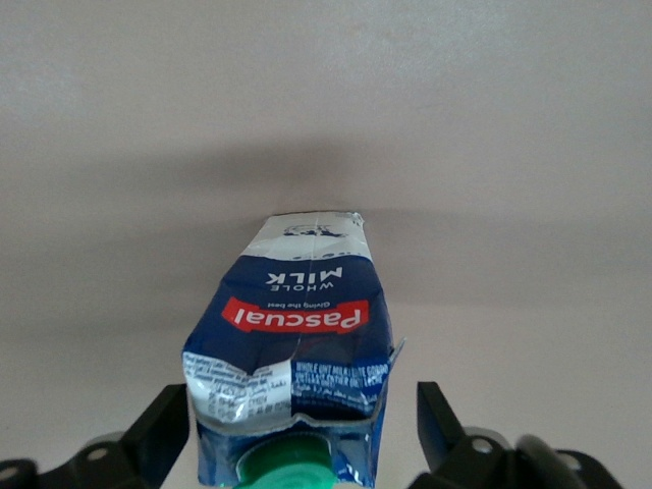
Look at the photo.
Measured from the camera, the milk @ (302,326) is 14 centimetres away.
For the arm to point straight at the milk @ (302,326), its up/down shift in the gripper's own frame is 3 centimetres up.
